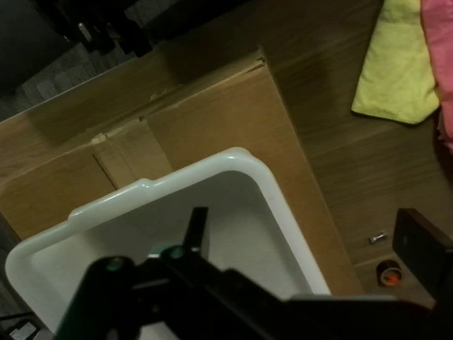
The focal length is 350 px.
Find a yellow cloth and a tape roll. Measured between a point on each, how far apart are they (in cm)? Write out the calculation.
Yellow cloth: pixel (399, 66), depth ≈ 56.2 cm
Tape roll: pixel (390, 273), depth ≈ 71.4 cm
Offset in the image plane ≈ 38.3 cm
Depth offset = 71.4 − 56.2 = 15.2 cm
Straight-line distance = √(offset in the image plane² + depth offset²) = √(38.3² + 15.2²) = 41.2 cm
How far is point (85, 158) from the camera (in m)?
0.379
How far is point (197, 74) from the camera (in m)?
0.597
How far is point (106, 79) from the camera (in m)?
0.608
